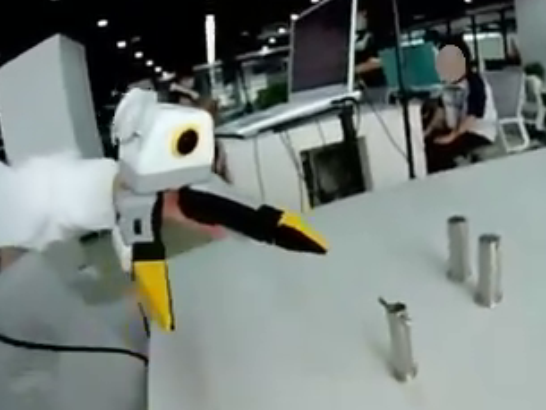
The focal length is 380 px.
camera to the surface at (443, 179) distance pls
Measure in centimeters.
66.2 centimetres
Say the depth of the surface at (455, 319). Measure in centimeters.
28.8 centimetres
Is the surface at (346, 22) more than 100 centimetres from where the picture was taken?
no
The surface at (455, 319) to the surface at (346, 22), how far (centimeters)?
65.5 centimetres
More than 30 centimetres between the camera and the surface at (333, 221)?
yes
